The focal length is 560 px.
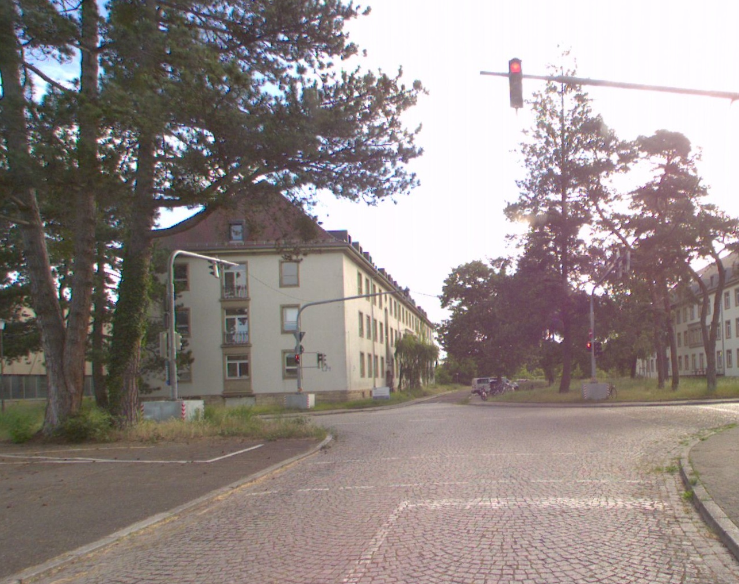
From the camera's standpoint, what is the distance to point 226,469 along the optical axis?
11.3 metres

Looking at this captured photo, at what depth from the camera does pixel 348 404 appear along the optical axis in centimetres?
4127

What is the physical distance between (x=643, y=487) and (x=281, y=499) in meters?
5.07

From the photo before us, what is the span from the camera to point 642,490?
21.8 feet

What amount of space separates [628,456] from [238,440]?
33.8 feet

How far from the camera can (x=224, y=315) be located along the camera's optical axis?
47.3 m

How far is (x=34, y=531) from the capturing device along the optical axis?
7.03 metres

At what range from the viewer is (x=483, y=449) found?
11449 millimetres

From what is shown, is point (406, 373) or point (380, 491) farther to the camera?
point (406, 373)

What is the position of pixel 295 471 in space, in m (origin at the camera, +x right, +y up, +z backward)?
(-1.31, -3.28, -10.66)

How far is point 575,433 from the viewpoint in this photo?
13840 millimetres

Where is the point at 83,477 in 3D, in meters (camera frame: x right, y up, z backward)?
(-4.74, -3.21, -10.80)

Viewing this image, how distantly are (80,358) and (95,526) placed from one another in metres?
11.5

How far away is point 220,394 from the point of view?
4617 cm

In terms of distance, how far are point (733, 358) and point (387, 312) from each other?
40772mm

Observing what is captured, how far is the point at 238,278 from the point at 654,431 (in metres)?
42.0

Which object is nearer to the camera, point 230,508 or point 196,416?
point 230,508

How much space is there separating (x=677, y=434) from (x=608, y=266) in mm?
19616

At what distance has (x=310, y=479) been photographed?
939 cm

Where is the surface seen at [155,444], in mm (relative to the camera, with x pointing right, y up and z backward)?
(-5344, -3976, -15968)

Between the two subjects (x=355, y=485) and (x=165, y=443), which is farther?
(x=165, y=443)

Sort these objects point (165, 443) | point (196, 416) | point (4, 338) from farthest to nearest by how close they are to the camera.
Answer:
1. point (4, 338)
2. point (196, 416)
3. point (165, 443)

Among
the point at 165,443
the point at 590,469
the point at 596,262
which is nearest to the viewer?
the point at 590,469
